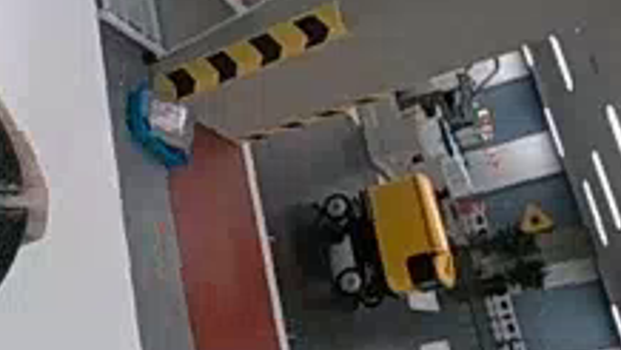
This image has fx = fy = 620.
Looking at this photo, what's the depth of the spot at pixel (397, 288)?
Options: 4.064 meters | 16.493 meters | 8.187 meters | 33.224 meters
4.064 meters
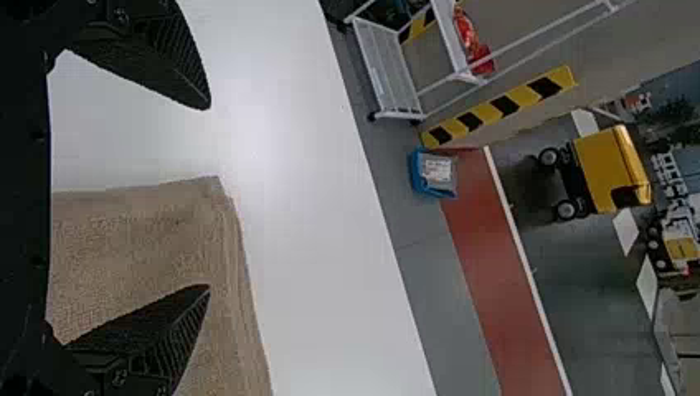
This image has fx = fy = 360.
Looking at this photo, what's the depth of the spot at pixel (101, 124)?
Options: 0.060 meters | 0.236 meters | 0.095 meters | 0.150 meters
0.236 meters
